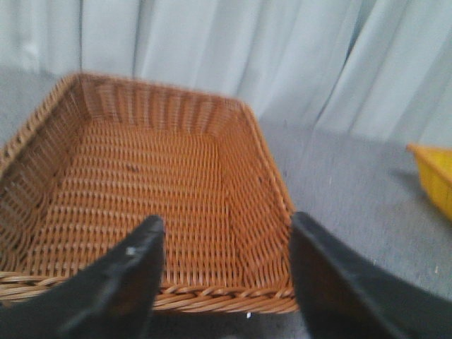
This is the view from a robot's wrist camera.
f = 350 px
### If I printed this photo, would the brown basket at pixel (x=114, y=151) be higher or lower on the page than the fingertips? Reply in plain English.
The brown basket at pixel (x=114, y=151) is higher in the photo.

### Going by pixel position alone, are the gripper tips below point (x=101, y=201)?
Yes.

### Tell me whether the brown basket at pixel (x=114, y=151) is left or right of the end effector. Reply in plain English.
In the photo, the brown basket is found to the left of the gripper.

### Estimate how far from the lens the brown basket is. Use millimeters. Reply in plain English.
The estimated depth of the brown basket from the camera is 401 millimeters.

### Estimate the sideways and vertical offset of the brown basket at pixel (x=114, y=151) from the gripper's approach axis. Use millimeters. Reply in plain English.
In the gripper's frame, pointing the fingers straight at the brown basket at pixel (x=114, y=151) calls for a shift of 125 millimeters left and 64 millimeters down.

